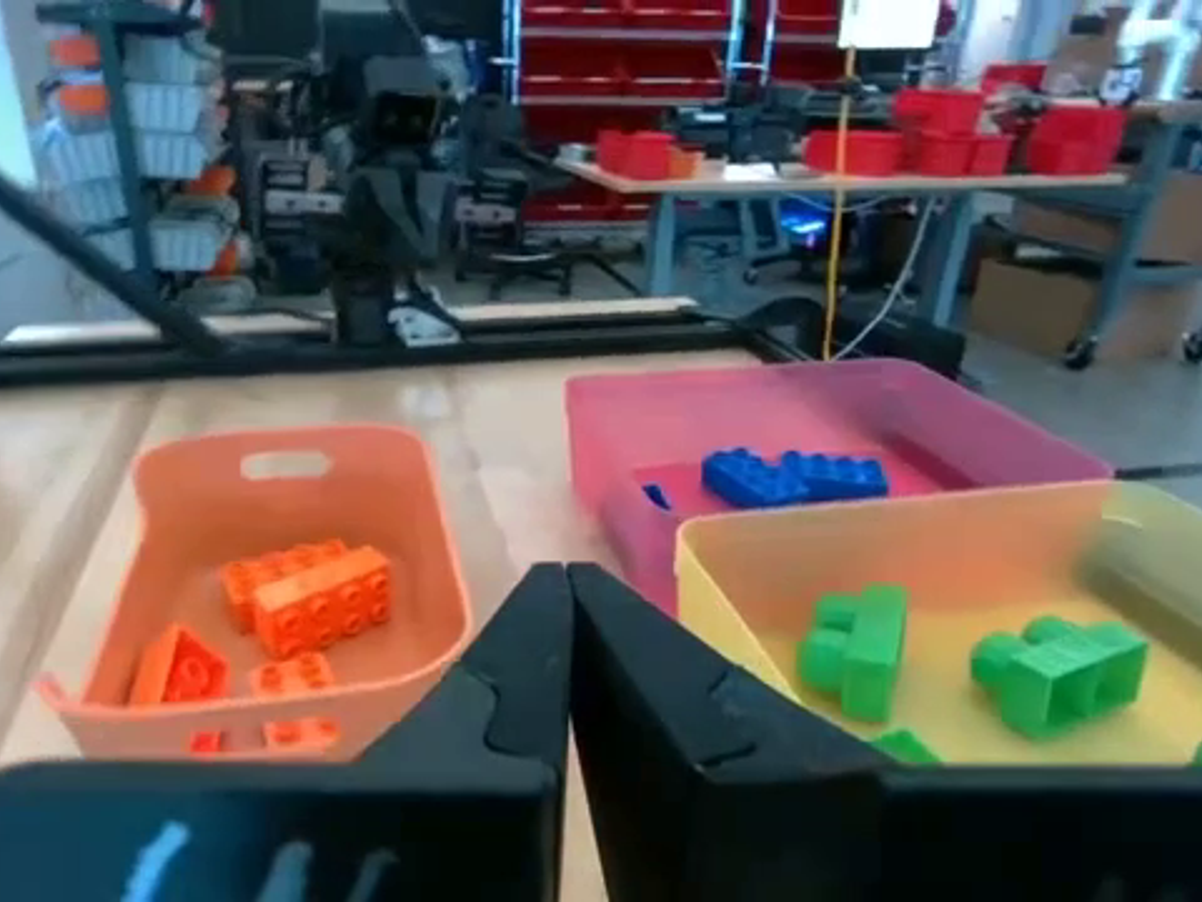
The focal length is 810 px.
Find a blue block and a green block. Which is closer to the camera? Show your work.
Blue block: pixel (840, 477), depth ≈ 49.7 cm
Green block: pixel (850, 650), depth ≈ 33.7 cm
Comparison: 33.7 < 49.7
Answer: green block
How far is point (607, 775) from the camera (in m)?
0.082
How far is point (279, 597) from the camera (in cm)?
36.1
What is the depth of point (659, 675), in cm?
7.2
